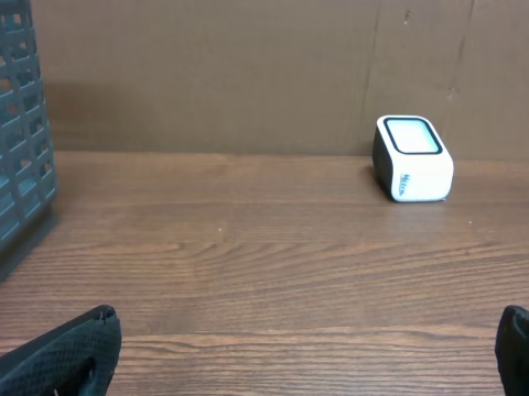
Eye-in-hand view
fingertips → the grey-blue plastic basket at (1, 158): 33.2 cm
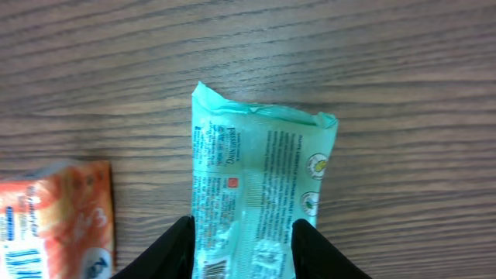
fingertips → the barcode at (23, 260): 9.8 cm
